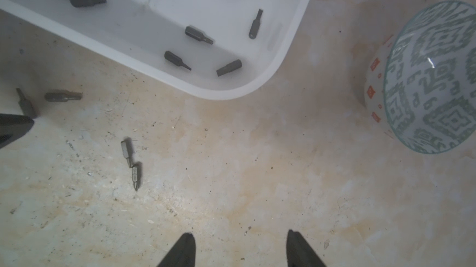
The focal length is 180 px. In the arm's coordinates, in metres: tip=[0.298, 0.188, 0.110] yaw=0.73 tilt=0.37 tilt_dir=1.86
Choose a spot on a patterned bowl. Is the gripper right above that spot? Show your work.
Patterned bowl: pixel (429, 95)
Going straight down, the gripper lands at: (227, 166)
Gap right in the image ≈ 0.218 m
Gap up in the image ≈ 0.070 m
Image right, in the arm's axes = (cos(yaw), sin(yaw)) = (cos(0.73), sin(0.73)) = (0.745, 0.667)
Image up, in the arm's axes = (-sin(yaw), cos(yaw)) = (-0.667, 0.745)
Move = gap right × image right + gap up × image up = 0.218 × (0.745, 0.667) + 0.070 × (-0.667, 0.745) = (0.116, 0.198) m
Target = tip + move = (0.298, 0.188) + (0.116, 0.198) = (0.414, 0.386) m
Distance to move = √(0.116² + 0.198²) = 0.229 m
Lined up (within 0.02 m)? 0.229 ≥ 0.02, so no
